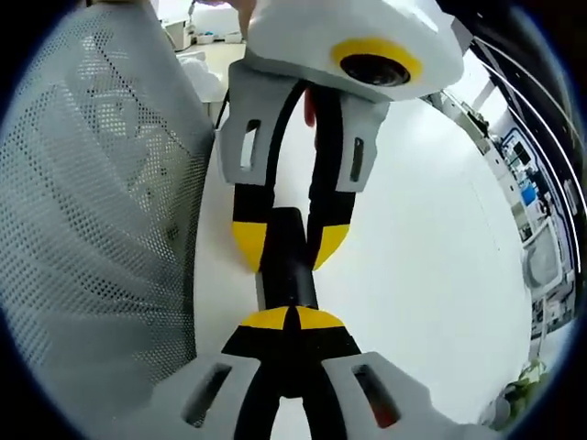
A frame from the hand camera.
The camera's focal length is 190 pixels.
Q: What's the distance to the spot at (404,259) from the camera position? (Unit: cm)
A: 17.6 centimeters
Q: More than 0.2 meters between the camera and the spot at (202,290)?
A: no
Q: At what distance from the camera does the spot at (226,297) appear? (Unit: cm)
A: 12.7 centimeters
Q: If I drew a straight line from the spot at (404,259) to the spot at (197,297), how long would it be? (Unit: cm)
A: 19.7 centimeters
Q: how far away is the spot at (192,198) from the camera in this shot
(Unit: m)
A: 0.175 meters
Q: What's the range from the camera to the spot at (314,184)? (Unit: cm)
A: 12.7 centimeters
